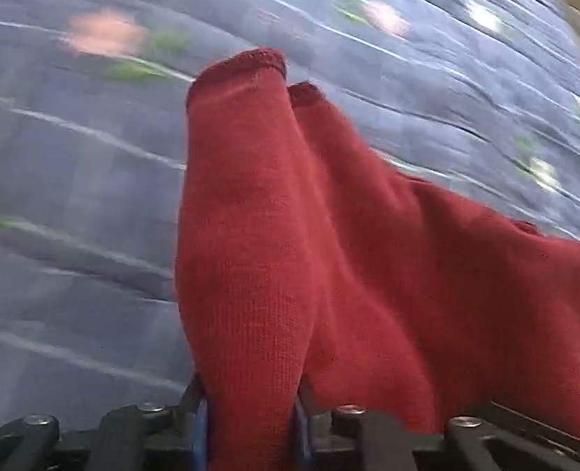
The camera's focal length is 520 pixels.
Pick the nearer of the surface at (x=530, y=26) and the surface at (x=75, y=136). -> the surface at (x=75, y=136)
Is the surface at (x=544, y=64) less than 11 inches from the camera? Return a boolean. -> False
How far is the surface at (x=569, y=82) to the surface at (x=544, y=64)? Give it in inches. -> Roughly 2.2 inches.
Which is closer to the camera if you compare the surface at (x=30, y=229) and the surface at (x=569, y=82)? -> It looks like the surface at (x=30, y=229) is nearer.
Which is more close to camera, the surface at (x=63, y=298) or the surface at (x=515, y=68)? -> That would be the surface at (x=63, y=298).
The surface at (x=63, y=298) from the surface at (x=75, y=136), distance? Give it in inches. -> approx 4.0 inches
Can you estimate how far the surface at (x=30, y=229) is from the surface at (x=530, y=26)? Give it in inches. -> Looks like 28.9 inches.
